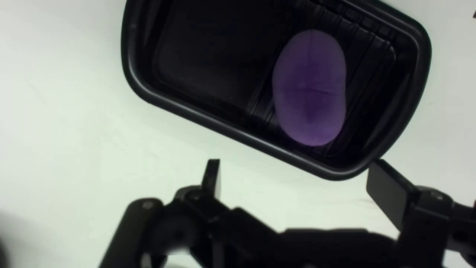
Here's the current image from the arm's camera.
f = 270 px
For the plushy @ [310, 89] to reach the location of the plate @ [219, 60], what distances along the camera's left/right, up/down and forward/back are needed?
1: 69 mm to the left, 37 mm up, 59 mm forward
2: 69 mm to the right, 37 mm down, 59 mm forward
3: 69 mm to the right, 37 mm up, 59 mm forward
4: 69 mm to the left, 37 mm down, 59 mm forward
1
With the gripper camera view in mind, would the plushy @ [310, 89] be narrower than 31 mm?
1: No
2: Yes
1
